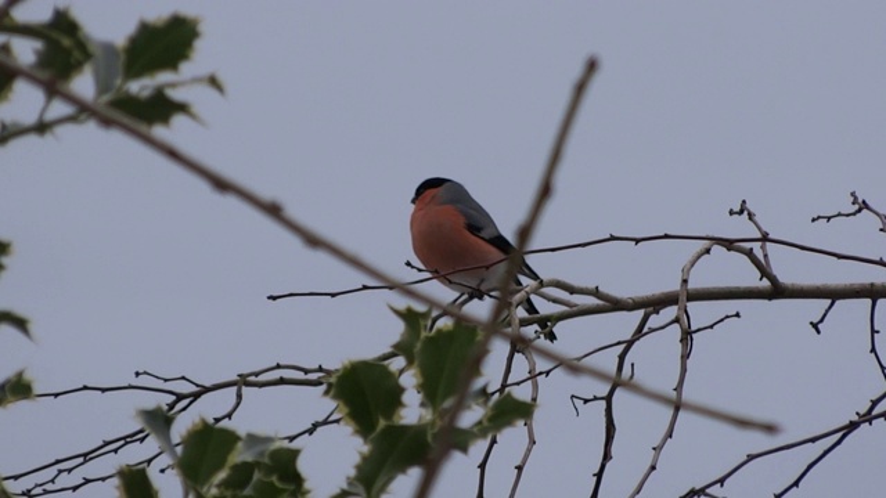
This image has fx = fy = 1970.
Need the bird's length. Give it in cm. Number only.
15

Across, is the bird bigger than 3 cm? Write 1 for yes and 0 for no.
1

camera to the bird distance pls
Give it in cm. Number only.
137

